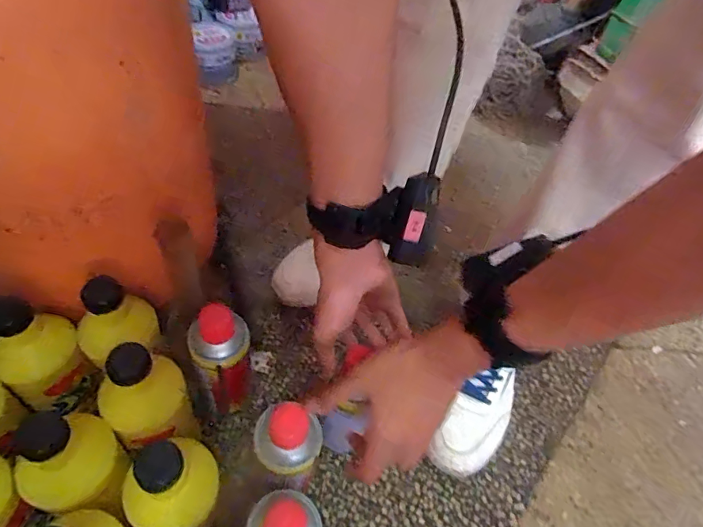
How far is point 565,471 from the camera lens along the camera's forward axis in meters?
0.59

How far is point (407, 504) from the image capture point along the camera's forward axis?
54.0 centimetres

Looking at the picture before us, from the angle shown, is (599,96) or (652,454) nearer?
(599,96)

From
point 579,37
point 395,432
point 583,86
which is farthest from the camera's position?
point 579,37

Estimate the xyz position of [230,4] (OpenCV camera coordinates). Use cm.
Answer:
(-27.3, -57.9, 100.6)

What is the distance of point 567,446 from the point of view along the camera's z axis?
612mm

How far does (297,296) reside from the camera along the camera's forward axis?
0.63m

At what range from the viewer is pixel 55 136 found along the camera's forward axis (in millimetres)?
343

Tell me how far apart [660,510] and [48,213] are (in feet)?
2.44

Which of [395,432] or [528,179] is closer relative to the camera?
[395,432]

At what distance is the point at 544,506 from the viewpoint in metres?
0.56

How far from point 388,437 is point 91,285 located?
0.30m

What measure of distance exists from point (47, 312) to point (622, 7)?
1.05m

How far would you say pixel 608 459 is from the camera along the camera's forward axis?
1.994ft

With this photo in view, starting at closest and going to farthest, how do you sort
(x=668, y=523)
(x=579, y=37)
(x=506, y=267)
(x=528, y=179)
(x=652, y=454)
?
(x=506, y=267) → (x=668, y=523) → (x=652, y=454) → (x=528, y=179) → (x=579, y=37)

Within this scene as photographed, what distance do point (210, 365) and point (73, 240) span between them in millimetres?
176

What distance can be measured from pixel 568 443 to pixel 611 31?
2.496 feet

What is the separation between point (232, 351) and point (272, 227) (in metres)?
0.33

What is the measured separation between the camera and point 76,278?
434mm

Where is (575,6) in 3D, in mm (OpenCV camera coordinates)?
(550, -636, 1151)

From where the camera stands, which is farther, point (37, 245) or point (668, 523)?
point (668, 523)

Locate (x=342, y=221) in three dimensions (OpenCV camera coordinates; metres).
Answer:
(-0.007, -0.032, 0.344)

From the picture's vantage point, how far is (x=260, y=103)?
3.554 feet
